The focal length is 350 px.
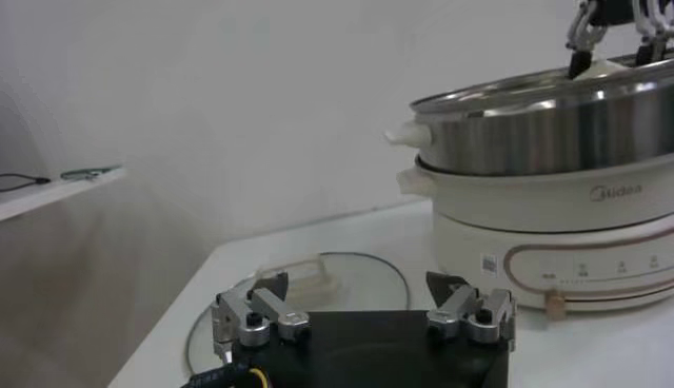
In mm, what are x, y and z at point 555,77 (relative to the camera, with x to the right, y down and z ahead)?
(302, -168, 481)

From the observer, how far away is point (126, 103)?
27.19 inches

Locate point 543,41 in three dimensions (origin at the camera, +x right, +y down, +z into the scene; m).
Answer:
(0.389, -0.297, 0.655)

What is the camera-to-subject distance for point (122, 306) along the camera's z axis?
0.82 m

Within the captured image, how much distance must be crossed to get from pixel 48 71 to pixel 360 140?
0.63m

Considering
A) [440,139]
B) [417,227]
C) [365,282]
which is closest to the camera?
[440,139]

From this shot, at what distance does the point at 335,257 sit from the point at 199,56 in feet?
1.53

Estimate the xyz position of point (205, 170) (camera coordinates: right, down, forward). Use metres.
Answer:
(-0.284, -0.057, 0.729)

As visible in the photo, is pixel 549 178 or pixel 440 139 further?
pixel 440 139

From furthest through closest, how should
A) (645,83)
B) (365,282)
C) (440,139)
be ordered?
(365,282) > (440,139) > (645,83)

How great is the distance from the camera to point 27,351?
33.69 inches

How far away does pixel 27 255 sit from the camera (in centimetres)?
78.5

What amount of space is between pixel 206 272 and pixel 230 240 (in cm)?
14.9

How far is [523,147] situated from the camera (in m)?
0.29

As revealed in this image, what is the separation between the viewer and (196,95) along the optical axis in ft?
2.25

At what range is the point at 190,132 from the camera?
2.318ft

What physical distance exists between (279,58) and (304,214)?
0.32 m

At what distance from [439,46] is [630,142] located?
0.46m

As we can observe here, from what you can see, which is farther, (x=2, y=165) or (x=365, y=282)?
(x=2, y=165)

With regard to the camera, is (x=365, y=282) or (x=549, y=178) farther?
(x=365, y=282)

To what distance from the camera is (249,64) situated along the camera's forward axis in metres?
0.67

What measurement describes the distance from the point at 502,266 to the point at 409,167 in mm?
410

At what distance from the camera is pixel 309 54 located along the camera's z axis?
26.18 inches
